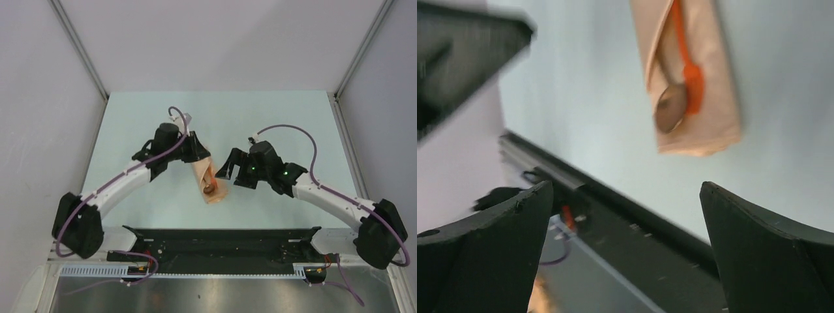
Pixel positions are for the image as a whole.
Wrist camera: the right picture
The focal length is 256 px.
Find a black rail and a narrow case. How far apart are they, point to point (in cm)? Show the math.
Black rail: at (632, 215), depth ≈ 39.2 cm
Narrow case: at (713, 85), depth ≈ 23.3 cm
Gap in the image plane ≈ 17.1 cm
Depth gap = 39.2 − 23.3 = 15.9 cm
Straight-line distance = √(gap in the image plane² + depth gap²) = √(17.1² + 15.9²) = 23.3 cm
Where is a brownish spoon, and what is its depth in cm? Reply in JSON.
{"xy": [669, 108], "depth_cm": 26.5}
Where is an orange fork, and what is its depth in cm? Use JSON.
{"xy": [690, 71], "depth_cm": 24.3}
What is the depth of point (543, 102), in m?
0.49
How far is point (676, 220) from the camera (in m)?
0.33
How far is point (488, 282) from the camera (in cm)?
8.2
